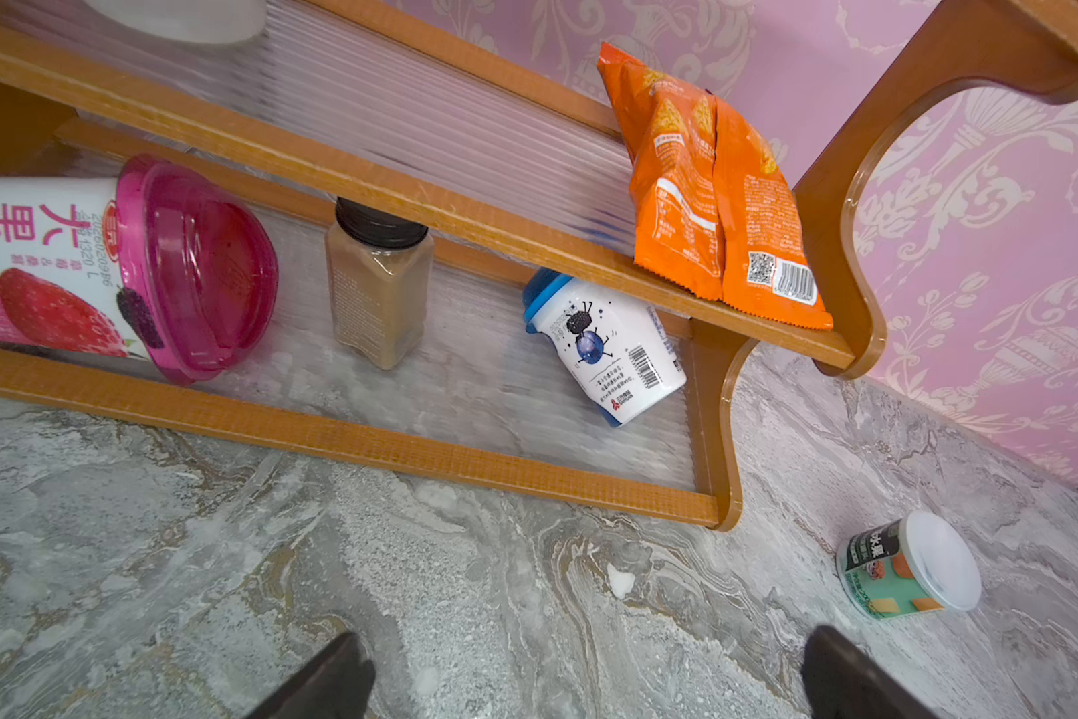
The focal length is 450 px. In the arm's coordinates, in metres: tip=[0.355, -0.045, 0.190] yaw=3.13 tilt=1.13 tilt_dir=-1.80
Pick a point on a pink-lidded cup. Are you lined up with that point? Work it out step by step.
Pink-lidded cup: at (195, 271)
Where the gripper would land if lowered straight down: (439, 699)
Gap right in the image: about -0.148 m
Gap up in the image: about 0.146 m
Image right, in the arm's axes = (cos(yaw), sin(yaw)) = (cos(3.13), sin(3.13)) = (-1.000, 0.012)
Image up, in the arm's axes = (-sin(yaw), cos(yaw)) = (-0.012, -1.000)
Move = gap right * image right + gap up * image up = -0.148 * (-1.000, 0.012) + 0.146 * (-0.012, -1.000) = (0.146, -0.148) m
Goal = tip + move = (0.355, -0.045) + (0.146, -0.148) = (0.501, -0.193) m
Distance to move = sqrt(0.146^2 + (-0.148)^2) = 0.208 m
Lined up (within 0.02 m)? 0.208 >= 0.02, so no
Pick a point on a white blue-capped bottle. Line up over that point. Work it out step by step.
White blue-capped bottle: at (610, 349)
Where the gripper would land if lowered straight down: (439, 699)
Gap right in the image: about 0.066 m
Gap up in the image: about 0.183 m
Image right, in the arm's axes = (cos(yaw), sin(yaw)) = (cos(3.13), sin(3.13)) = (-1.000, 0.012)
Image up, in the arm's axes = (-sin(yaw), cos(yaw)) = (-0.012, -1.000)
Move = gap right * image right + gap up * image up = 0.066 * (-1.000, 0.012) + 0.183 * (-0.012, -1.000) = (-0.068, -0.182) m
Goal = tip + move = (0.355, -0.045) + (-0.068, -0.182) = (0.287, -0.227) m
Distance to move = sqrt((-0.068)^2 + (-0.182)^2) = 0.194 m
Lined up before the move (within 0.02 m)? 0.194 >= 0.02, so no
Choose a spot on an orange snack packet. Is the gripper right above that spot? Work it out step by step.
Orange snack packet: at (709, 193)
Where the gripper would land if lowered straight down: (439, 699)
Gap right in the image: about 0.067 m
Gap up in the image: about 0.197 m
Image right, in the arm's axes = (cos(yaw), sin(yaw)) = (cos(3.13), sin(3.13)) = (-1.000, 0.012)
Image up, in the arm's axes = (-sin(yaw), cos(yaw)) = (-0.012, -1.000)
Move = gap right * image right + gap up * image up = 0.067 * (-1.000, 0.012) + 0.197 * (-0.012, -1.000) = (-0.069, -0.196) m
Goal = tip + move = (0.355, -0.045) + (-0.069, -0.196) = (0.286, -0.241) m
Distance to move = sqrt((-0.069)^2 + (-0.196)^2) = 0.208 m
Lined up (within 0.02 m)? 0.208 >= 0.02, so no
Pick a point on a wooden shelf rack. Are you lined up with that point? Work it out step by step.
Wooden shelf rack: at (367, 445)
Where the gripper would land if lowered straight down: (439, 699)
Gap right in the image: about -0.063 m
Gap up in the image: about 0.114 m
Image right, in the arm's axes = (cos(yaw), sin(yaw)) = (cos(3.13), sin(3.13)) = (-1.000, 0.012)
Image up, in the arm's axes = (-sin(yaw), cos(yaw)) = (-0.012, -1.000)
Move = gap right * image right + gap up * image up = -0.063 * (-1.000, 0.012) + 0.114 * (-0.012, -1.000) = (0.062, -0.115) m
Goal = tip + move = (0.355, -0.045) + (0.062, -0.115) = (0.417, -0.160) m
Distance to move = sqrt(0.062^2 + (-0.115)^2) = 0.131 m
Lined up (within 0.02 m)? 0.131 >= 0.02, so no
